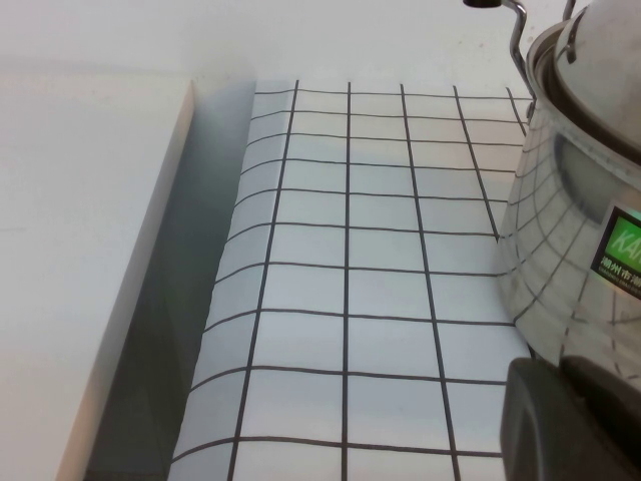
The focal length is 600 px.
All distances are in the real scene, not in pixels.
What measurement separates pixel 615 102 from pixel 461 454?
0.549 feet

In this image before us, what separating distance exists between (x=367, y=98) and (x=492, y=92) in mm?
122

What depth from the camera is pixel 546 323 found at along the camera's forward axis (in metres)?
0.31

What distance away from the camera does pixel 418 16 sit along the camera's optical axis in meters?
0.55

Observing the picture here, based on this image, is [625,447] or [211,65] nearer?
[625,447]

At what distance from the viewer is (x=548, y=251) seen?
11.69 inches

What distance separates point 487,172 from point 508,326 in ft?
0.54

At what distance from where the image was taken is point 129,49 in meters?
0.58

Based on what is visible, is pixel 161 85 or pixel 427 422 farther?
pixel 161 85

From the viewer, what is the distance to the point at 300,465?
0.27 meters

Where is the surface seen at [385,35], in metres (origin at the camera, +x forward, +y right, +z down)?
(0.558, 0.063, -0.196)

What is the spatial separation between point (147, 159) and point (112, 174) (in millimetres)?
32

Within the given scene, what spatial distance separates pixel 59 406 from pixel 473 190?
309 mm

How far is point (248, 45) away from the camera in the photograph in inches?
22.30

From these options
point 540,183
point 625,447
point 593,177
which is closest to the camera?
point 625,447

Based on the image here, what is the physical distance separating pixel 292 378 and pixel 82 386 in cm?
10.8

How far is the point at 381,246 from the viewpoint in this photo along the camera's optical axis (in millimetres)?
394

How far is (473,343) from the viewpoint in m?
0.33

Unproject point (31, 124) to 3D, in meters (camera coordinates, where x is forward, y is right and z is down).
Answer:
(0.518, -0.242, -0.105)

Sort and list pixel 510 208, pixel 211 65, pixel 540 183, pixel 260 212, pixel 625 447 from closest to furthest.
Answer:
pixel 625 447, pixel 540 183, pixel 510 208, pixel 260 212, pixel 211 65

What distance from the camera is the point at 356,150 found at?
48.7 centimetres

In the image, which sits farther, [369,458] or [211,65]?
[211,65]

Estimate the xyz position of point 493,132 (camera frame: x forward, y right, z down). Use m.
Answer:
(0.519, 0.150, -0.099)
